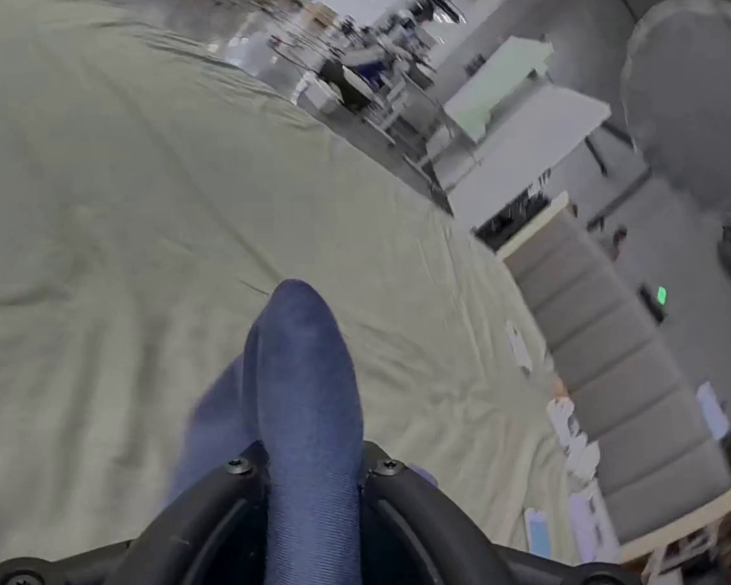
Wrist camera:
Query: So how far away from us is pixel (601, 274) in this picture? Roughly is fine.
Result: 102 cm.
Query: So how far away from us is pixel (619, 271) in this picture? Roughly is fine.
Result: 99 cm.
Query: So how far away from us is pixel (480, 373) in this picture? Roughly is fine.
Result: 67 cm.
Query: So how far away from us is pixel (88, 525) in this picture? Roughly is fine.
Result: 15 cm.
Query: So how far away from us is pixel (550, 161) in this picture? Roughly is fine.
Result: 261 cm.
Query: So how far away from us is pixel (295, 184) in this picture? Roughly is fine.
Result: 62 cm.
